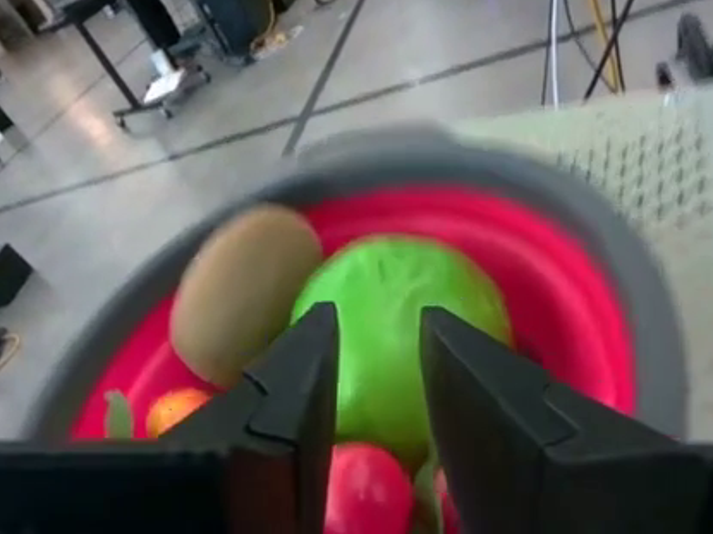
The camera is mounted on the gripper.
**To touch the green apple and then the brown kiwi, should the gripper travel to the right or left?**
Left.

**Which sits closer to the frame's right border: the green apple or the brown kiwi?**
The green apple.

